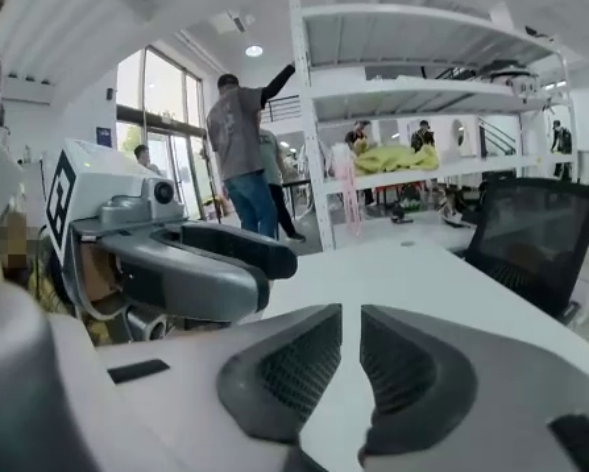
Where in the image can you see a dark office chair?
(536, 232)

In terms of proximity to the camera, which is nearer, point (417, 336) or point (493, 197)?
point (417, 336)

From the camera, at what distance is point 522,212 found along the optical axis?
414 millimetres

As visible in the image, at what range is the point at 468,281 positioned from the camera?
0.389m

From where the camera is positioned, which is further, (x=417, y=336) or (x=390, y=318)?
(x=390, y=318)

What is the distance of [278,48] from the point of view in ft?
15.006

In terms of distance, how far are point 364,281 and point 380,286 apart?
2.20 inches

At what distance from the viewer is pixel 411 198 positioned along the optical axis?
2.695m

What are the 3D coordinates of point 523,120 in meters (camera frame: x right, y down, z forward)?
(1.954, -0.976, 0.797)

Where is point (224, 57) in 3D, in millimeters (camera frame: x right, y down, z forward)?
(-2507, -5248, 4739)

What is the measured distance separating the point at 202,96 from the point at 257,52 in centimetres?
228.4

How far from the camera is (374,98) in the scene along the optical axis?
0.793 m

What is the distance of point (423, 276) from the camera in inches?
19.08

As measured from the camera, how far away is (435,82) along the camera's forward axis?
581mm

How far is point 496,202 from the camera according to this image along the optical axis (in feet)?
1.755

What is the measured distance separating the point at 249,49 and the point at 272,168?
17.136ft

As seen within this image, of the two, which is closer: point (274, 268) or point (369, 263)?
point (274, 268)

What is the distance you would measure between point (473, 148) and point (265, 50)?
20.939ft
